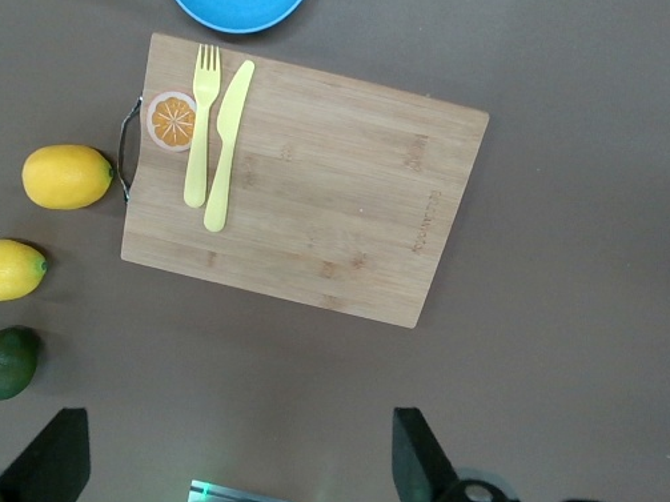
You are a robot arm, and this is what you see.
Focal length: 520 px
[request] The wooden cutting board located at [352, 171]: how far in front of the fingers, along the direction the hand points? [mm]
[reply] 355mm.
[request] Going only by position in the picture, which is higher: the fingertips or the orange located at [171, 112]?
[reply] The orange located at [171, 112].
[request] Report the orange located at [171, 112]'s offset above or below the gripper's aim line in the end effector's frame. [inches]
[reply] Up 5.5in.
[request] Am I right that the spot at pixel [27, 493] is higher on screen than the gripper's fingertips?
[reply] No.
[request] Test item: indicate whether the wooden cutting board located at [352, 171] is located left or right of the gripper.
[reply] Right.
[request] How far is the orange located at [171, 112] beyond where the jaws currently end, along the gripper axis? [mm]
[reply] 349mm.
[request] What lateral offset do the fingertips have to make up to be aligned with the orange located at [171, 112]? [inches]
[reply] Left 3.6in.
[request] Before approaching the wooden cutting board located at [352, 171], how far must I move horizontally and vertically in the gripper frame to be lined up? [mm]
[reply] Right 86mm, then up 84mm.
